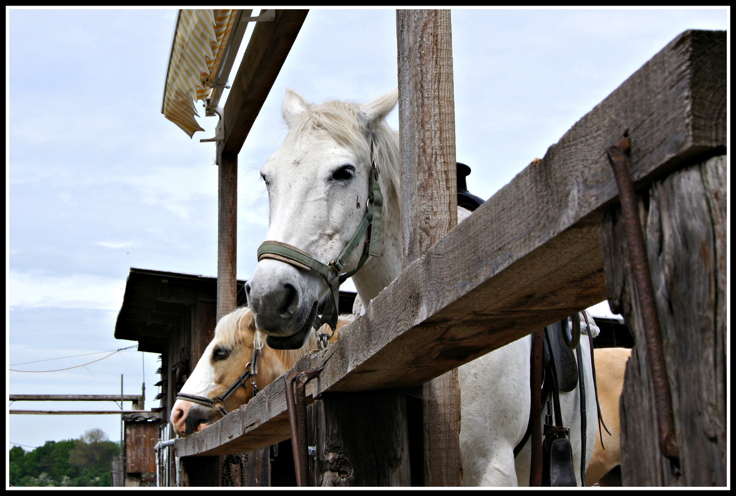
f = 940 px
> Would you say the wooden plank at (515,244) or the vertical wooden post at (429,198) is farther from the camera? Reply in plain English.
It would be the vertical wooden post.
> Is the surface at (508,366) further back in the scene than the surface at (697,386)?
Yes
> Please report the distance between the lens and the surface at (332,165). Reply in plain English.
Looks like 3.21 m.
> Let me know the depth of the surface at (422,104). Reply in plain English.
Its depth is about 2.65 m.
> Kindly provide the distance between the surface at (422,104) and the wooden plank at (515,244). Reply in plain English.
Close to 0.95 m.
